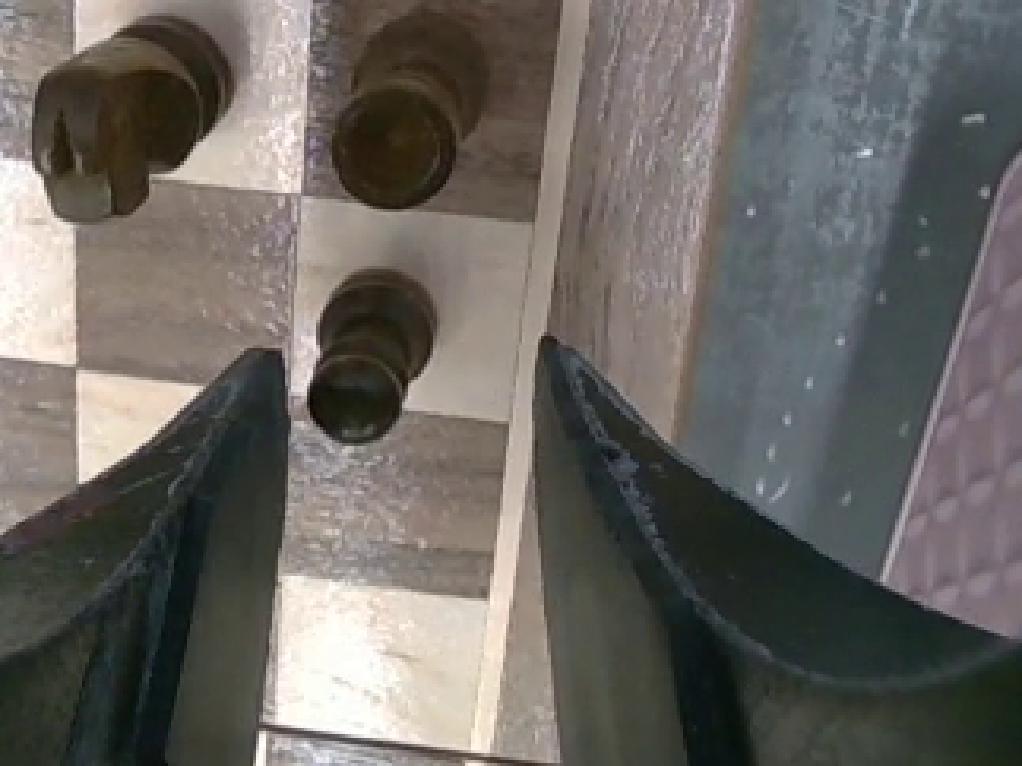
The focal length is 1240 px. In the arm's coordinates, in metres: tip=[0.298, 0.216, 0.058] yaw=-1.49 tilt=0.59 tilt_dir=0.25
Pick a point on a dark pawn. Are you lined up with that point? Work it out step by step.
Dark pawn: at (374, 327)
Going straight down, the gripper lands at: (411, 371)
Gap right in the image ≈ -0.005 m
Gap up in the image ≈ 0.003 m
Image right, in the arm's axes = (cos(yaw), sin(yaw)) = (cos(-1.49), sin(-1.49)) = (0.081, -0.997)
Image up, in the arm's axes = (-sin(yaw), cos(yaw)) = (0.997, 0.081)
Move = gap right × image right + gap up × image up = -0.005 × (0.081, -0.997) + 0.003 × (0.997, 0.081) = (0.003, 0.005) m
New position = tip + move = (0.298, 0.216) + (0.003, 0.005) = (0.301, 0.221) m
Distance to move = √(0.003² + 0.005²) = 0.006 m
Lined up (within 0.02 m)? 0.006 < 0.02, so yes
